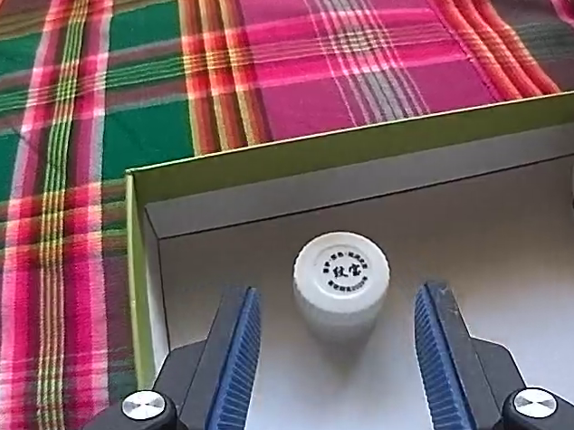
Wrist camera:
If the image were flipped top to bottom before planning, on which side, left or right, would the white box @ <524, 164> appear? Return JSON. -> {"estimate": "right"}
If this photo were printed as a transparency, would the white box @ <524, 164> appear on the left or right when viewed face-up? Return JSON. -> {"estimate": "right"}
